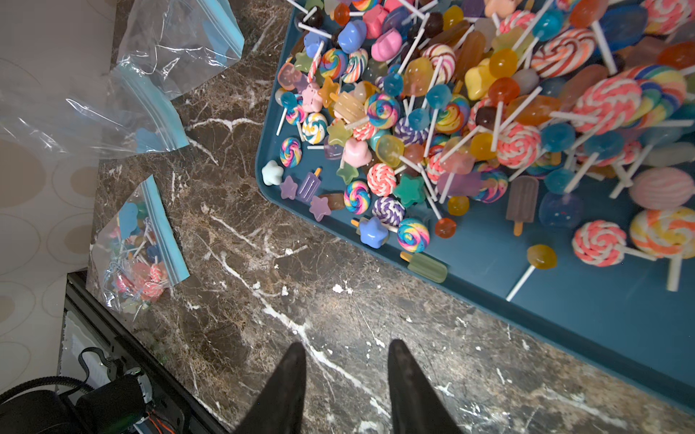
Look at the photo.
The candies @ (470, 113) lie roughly 149mm from the fingertips.
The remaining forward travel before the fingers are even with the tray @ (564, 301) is 53mm.
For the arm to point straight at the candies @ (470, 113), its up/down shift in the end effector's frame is 73mm up.
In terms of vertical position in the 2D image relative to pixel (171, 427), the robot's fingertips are further up.
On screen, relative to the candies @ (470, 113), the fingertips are lower.
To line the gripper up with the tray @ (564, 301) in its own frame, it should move 136mm to the right and 25mm down.
